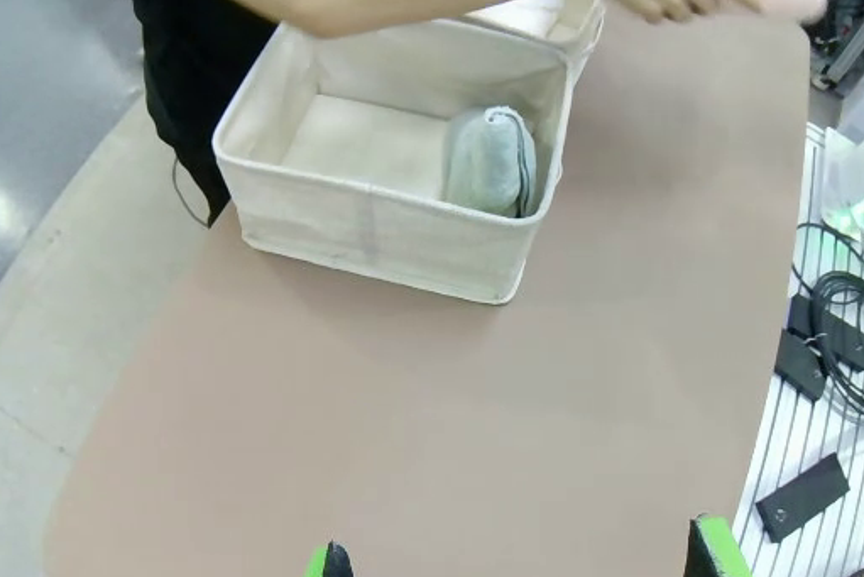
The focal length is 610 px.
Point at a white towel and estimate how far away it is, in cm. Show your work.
Location: (489, 178)
Edge pixels: (445, 162), (535, 162)
Size in the image = 535 - 445 = 90 px
Actual size ~ 7.6 cm
Distance from the camera = focal length * actual size / size in the image = 610 * 7.6 / 90 = 51.5 cm
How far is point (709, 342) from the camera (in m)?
0.60
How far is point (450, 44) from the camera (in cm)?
55.4
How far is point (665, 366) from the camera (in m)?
0.59
